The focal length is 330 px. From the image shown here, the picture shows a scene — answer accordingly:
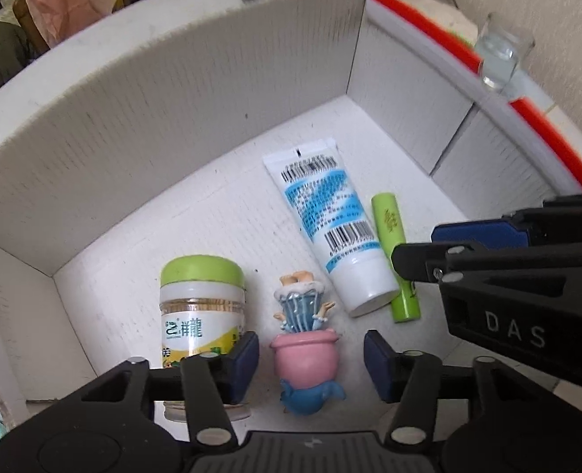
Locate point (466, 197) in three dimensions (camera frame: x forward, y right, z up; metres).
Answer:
(0.213, 0.124, 0.030)

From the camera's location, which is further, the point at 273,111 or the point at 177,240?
the point at 273,111

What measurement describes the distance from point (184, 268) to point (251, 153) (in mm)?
114

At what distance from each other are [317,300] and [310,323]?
0.043 ft

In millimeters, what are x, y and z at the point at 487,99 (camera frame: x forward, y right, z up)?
(150, 107, 79)

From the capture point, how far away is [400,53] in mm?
187

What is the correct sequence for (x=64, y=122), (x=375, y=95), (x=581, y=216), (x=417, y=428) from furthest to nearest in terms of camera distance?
(x=375, y=95), (x=64, y=122), (x=581, y=216), (x=417, y=428)

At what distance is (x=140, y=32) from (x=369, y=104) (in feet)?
0.962

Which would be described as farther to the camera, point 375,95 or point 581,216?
point 375,95

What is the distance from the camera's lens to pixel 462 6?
38.3 cm

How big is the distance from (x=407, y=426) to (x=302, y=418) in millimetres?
130

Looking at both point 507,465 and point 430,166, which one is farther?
point 430,166

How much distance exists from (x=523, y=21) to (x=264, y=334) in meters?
0.526

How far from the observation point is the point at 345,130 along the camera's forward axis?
251 mm

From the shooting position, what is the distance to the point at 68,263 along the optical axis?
0.665 ft

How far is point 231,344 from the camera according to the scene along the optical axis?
149mm

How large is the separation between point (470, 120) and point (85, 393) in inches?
8.72

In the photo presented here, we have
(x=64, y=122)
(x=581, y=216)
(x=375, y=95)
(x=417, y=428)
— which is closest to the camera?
(x=417, y=428)

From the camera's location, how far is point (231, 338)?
0.493ft

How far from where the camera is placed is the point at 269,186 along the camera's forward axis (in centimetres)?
22.9

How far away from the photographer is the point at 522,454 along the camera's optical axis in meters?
0.042

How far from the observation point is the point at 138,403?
6.7 centimetres

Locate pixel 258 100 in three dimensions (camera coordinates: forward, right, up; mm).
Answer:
(214, -23, 93)
